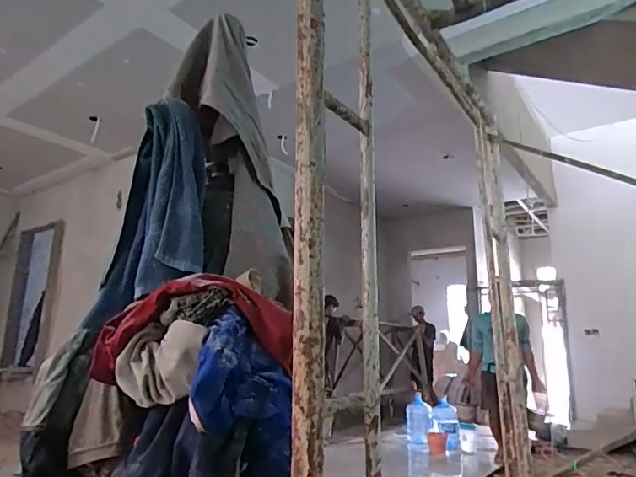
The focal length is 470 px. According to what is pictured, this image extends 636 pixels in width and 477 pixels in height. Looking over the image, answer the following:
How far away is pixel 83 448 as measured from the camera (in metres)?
0.81

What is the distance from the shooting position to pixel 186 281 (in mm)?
765

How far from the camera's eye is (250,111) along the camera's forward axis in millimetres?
1075

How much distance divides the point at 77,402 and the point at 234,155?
0.57 metres

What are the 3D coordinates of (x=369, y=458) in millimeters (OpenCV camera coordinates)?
(83, 354, 760)

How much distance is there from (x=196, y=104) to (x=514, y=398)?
1.40m

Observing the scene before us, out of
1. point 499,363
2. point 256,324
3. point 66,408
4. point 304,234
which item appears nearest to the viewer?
point 304,234

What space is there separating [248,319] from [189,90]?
0.59 m

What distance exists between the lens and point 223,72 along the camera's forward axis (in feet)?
3.58

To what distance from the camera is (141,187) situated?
3.073ft

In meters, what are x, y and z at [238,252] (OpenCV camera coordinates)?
(-0.154, 0.027, 0.917)

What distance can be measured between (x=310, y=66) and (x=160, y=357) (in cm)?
50.5

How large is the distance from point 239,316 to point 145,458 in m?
0.24

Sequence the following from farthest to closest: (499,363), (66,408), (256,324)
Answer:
1. (499,363)
2. (66,408)
3. (256,324)

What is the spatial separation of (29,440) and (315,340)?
1.749ft

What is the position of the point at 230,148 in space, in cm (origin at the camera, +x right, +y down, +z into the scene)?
(-19.4, -19.9, 105.1)

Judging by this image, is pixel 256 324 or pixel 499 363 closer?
pixel 256 324

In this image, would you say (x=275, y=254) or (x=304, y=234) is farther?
(x=275, y=254)

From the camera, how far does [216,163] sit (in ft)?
3.47

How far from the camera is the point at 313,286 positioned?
2.136 feet

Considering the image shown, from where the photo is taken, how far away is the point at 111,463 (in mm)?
812

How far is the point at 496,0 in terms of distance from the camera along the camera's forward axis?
1223mm
